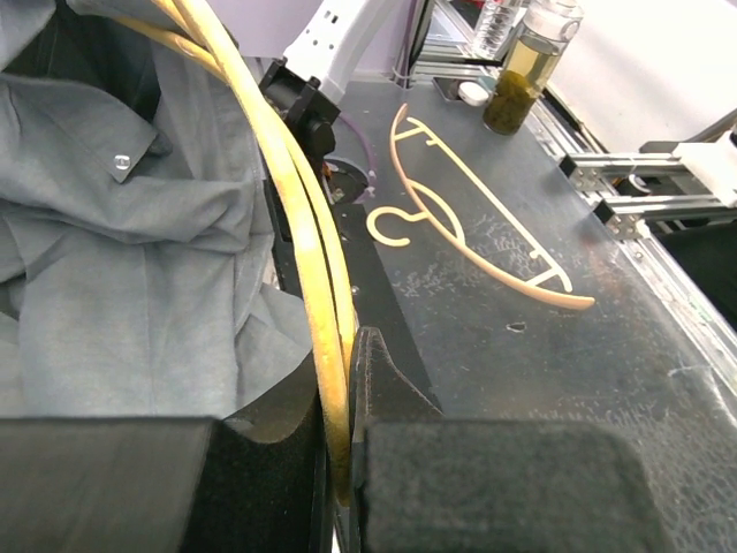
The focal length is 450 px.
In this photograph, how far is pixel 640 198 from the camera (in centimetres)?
71.4

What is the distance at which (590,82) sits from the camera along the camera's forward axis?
244.2 centimetres

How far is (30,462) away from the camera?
0.102 ft

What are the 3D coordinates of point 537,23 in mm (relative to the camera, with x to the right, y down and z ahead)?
(240, -379, 653)

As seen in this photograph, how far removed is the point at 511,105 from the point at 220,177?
0.565 metres

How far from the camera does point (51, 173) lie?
0.300 m

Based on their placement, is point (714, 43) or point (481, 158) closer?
point (481, 158)

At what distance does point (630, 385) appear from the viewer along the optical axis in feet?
1.693

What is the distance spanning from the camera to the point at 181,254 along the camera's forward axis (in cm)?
40.8

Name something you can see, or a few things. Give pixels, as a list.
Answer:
- tan hanger (472, 218)

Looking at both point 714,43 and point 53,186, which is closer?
point 53,186

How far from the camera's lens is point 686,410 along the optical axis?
1.677ft

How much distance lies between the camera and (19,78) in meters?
0.284

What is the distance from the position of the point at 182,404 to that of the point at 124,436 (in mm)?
326

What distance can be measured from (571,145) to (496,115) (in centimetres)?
15.6

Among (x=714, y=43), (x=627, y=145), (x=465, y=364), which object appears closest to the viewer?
(x=465, y=364)

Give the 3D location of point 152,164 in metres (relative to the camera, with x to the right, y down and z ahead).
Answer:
(-0.176, -0.095, 0.358)

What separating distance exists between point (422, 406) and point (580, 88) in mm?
2908
